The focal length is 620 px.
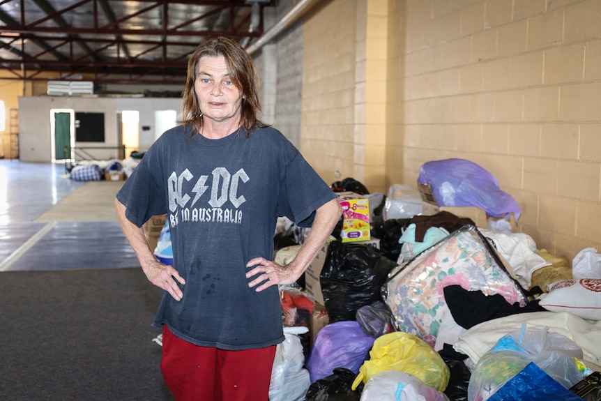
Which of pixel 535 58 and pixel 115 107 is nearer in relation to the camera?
pixel 535 58

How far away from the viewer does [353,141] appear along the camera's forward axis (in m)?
7.39

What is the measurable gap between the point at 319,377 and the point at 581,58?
7.41 ft

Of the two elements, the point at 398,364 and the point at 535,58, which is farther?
the point at 535,58

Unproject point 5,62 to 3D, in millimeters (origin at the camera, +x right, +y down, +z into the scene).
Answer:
(-9209, -4316, 19391)

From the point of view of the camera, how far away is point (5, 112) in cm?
2473

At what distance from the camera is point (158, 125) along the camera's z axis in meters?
21.4

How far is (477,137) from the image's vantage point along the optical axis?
4.64 metres

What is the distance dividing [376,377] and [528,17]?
271cm

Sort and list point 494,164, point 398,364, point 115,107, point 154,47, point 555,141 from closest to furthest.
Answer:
point 398,364, point 555,141, point 494,164, point 154,47, point 115,107

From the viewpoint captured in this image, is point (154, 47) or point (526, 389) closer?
point (526, 389)

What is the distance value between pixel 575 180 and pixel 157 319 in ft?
8.69

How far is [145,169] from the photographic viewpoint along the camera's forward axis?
1.87 meters

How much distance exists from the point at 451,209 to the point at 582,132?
913 mm

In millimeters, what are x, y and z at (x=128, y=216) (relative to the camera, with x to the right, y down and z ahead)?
(-524, 49, 1890)

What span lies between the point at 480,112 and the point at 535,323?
7.67 ft

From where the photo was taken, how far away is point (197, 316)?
1756 mm

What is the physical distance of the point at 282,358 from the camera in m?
2.98

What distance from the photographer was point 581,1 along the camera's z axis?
3.44 meters

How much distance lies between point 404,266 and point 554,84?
1.50 m

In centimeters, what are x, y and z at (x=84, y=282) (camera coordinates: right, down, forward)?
(-189, 71, 543)

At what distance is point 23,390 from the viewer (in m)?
3.16

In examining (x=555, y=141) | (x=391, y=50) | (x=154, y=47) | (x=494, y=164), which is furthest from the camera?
(x=154, y=47)
